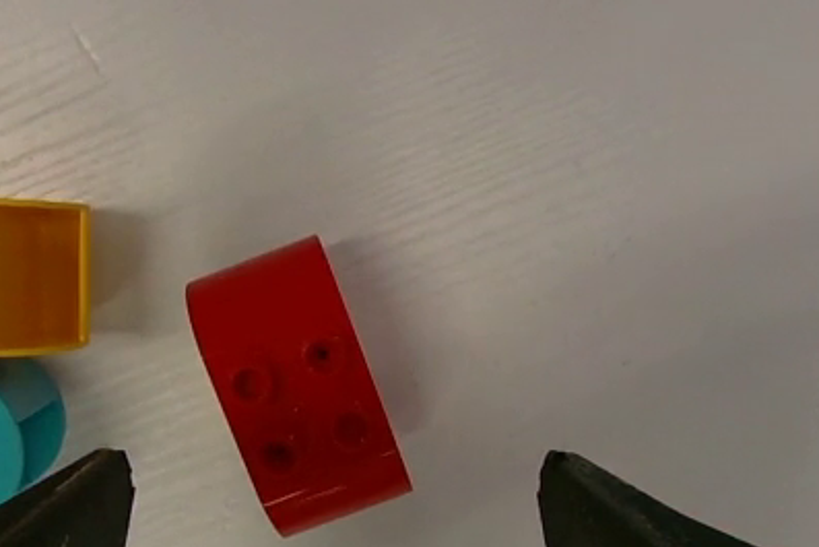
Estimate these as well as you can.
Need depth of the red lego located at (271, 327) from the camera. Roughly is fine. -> Its depth is about 17 cm.
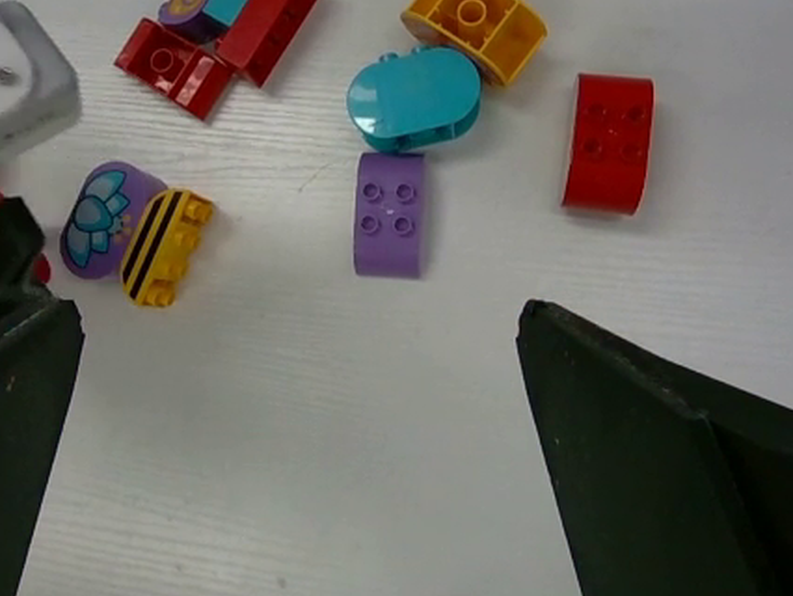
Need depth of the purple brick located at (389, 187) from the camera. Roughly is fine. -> Its depth is about 35 cm.
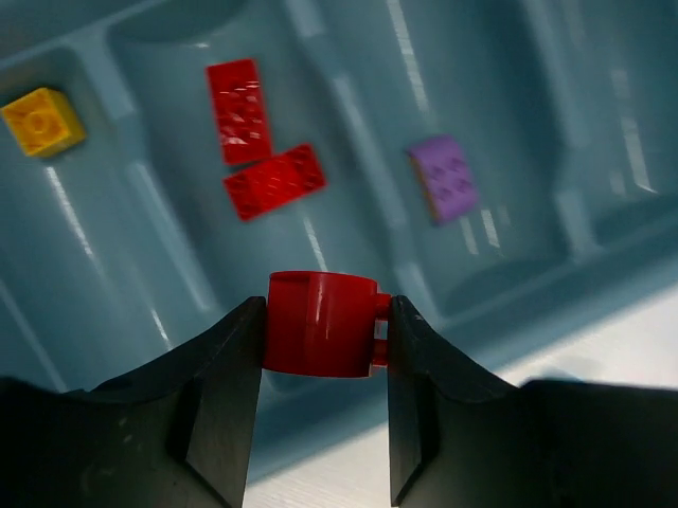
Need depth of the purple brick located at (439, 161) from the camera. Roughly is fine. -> Its depth is about 29 cm.
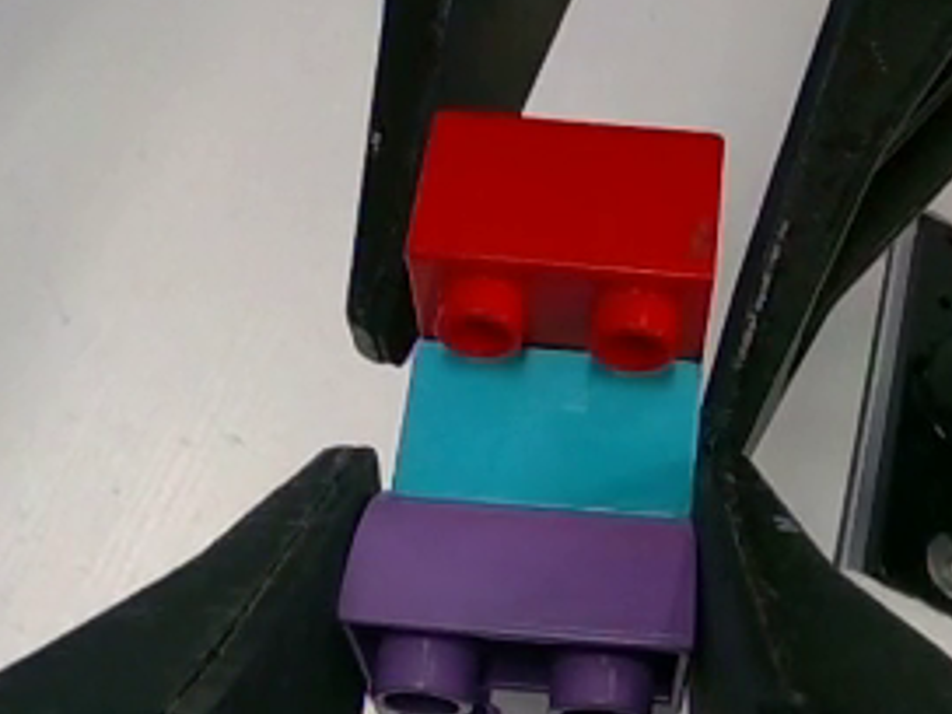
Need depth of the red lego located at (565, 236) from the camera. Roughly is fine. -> Its depth is about 14 cm.
